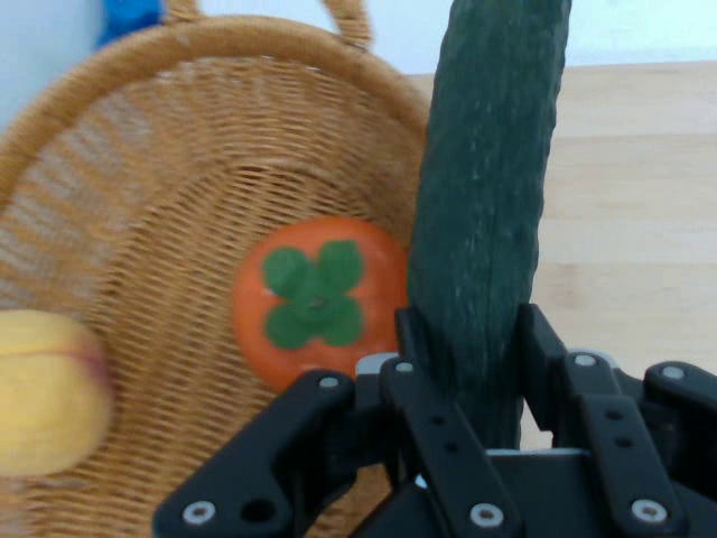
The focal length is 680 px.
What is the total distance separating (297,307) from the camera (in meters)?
0.281

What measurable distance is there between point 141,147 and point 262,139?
6.5cm

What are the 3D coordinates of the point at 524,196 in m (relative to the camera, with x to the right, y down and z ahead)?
(0.044, -0.019, 0.182)

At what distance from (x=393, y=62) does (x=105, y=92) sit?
162 mm

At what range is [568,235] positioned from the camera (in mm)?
344

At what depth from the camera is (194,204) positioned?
1.235 feet

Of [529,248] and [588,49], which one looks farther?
[588,49]

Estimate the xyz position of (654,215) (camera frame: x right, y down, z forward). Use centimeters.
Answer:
(14.8, -2.6, 34.1)

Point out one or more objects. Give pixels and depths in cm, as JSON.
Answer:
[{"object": "cucumber", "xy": [487, 214], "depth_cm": 18.0}, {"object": "yellow fruit", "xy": [45, 392], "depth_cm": 29.8}, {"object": "orange persimmon", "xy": [318, 297], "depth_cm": 28.1}]

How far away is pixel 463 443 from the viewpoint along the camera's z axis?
0.112m

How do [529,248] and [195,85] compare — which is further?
[195,85]

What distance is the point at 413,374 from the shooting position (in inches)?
5.44

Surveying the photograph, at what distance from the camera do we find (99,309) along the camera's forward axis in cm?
36.6

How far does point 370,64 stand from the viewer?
0.334 metres

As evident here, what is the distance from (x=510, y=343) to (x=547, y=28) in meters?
0.087

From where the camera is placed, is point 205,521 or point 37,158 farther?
point 37,158

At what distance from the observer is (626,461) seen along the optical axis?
4.16 inches

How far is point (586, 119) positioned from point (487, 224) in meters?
0.218
